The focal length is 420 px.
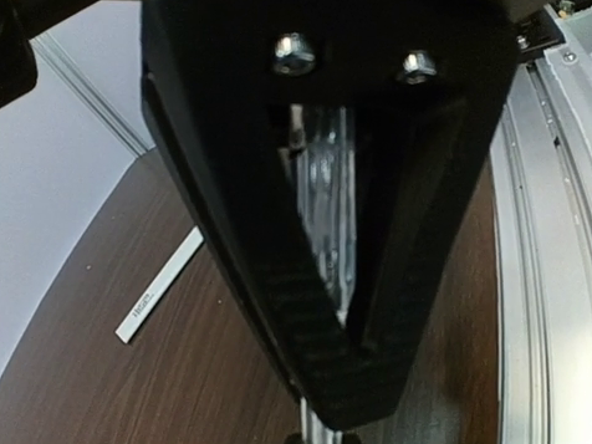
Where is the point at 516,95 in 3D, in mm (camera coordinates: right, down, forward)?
(152, -89, 254)

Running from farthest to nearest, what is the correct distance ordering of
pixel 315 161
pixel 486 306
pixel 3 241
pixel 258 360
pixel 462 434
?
1. pixel 3 241
2. pixel 258 360
3. pixel 486 306
4. pixel 462 434
5. pixel 315 161

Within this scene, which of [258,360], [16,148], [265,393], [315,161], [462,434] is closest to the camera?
[315,161]

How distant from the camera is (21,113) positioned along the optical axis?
0.692m

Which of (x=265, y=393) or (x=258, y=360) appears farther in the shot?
(x=258, y=360)

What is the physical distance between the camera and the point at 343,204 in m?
0.079

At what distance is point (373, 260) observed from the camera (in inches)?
2.96

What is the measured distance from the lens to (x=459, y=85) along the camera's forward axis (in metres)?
0.064

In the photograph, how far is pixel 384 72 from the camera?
0.061 m

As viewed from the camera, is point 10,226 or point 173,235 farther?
point 10,226

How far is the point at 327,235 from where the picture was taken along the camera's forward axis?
78 mm

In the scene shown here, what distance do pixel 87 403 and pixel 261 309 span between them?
34.2cm

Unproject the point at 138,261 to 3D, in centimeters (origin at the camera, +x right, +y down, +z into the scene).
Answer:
(-17.7, 4.4, 44.7)

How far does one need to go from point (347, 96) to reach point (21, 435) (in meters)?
0.499

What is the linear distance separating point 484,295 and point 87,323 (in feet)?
1.374

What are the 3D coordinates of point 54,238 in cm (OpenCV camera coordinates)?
(-45.1, 2.7, 69.4)

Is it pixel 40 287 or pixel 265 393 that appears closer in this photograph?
pixel 265 393

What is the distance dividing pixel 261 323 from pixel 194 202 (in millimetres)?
27

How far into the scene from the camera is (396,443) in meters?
0.152

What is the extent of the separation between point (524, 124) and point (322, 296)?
0.741ft

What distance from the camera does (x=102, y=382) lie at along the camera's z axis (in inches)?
12.67

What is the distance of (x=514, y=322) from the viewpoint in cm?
15.6

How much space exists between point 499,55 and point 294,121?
1.58 inches
